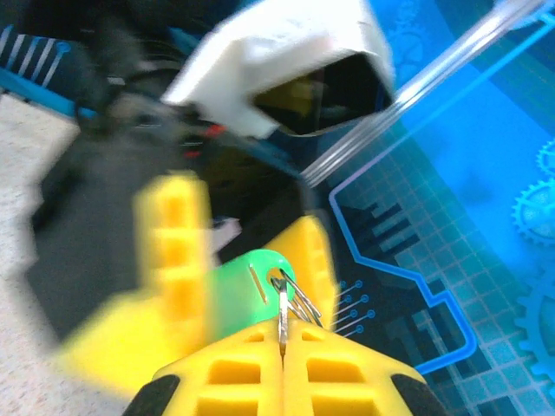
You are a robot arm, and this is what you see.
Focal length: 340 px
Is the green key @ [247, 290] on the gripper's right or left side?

left

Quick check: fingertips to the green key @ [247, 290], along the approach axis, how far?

approx. 2.5 cm

